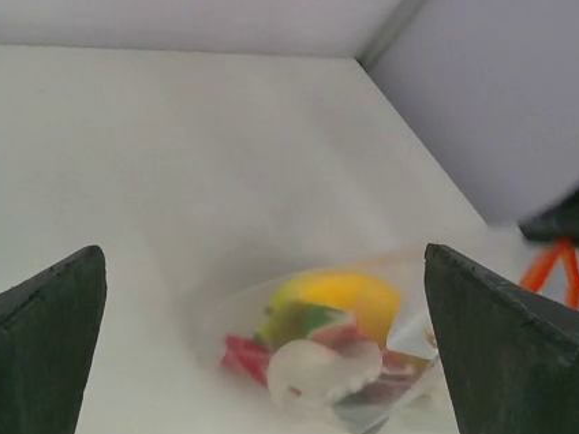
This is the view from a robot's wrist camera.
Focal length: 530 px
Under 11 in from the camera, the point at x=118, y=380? no
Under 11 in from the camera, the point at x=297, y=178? no
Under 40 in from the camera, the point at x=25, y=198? yes
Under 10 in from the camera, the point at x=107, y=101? no
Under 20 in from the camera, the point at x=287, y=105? no
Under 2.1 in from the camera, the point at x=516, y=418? no
